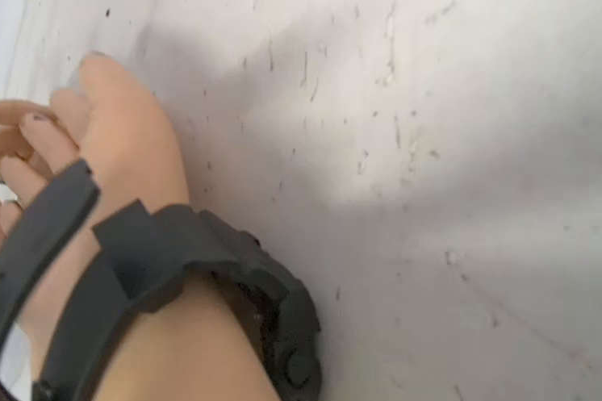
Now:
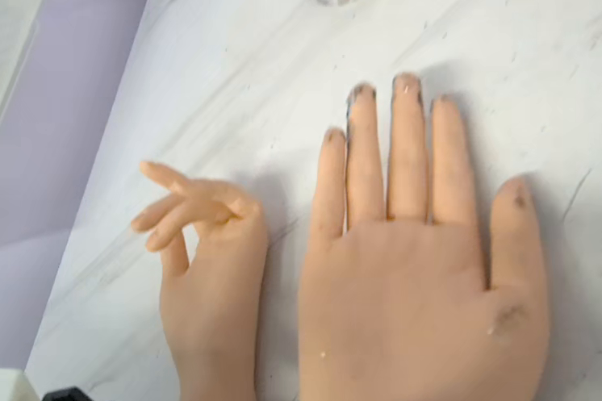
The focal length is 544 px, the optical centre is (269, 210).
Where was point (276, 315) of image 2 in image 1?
hidden
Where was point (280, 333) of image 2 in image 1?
hidden
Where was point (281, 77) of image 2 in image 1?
out of view
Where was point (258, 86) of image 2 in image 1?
out of view
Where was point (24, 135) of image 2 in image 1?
out of view
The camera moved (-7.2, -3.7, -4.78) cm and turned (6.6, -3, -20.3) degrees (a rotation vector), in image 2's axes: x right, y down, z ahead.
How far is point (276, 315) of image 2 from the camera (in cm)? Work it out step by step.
Same point in image 1: hidden, so can't triangulate
Estimated depth ≈ 30.9 cm
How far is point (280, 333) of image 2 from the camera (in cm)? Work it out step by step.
Same point in image 1: hidden, so can't triangulate
Estimated depth ≈ 30.0 cm
